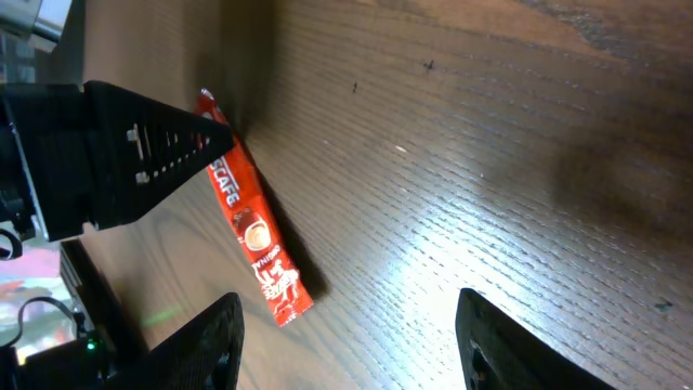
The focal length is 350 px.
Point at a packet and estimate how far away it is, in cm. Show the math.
Pixel: (232, 172)
Edge pixels: (224, 155), (293, 317)
Apparent span = √((293 - 224)² + (317 - 155)²) = 176 px
Physical span ≈ 10.7 cm
Distance = focal length · physical span / apparent span = 350 · 10.7 / 176 = 21.3 cm
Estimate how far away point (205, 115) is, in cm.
22.7
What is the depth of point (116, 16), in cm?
33.3
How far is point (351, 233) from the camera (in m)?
0.17
